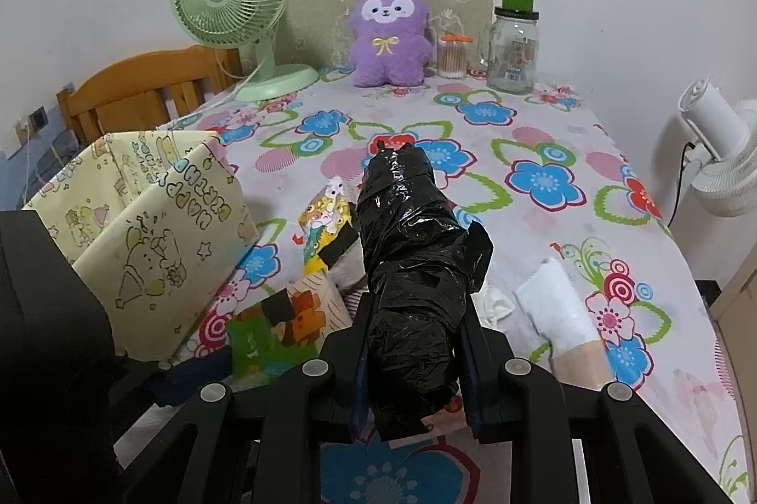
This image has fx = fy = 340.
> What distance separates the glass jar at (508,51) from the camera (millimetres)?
464 millimeters.
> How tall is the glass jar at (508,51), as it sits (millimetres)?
126 millimeters.
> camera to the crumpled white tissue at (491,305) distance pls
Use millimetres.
198 millimeters.
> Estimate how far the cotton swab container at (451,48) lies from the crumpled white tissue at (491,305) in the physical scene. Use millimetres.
473 millimeters.
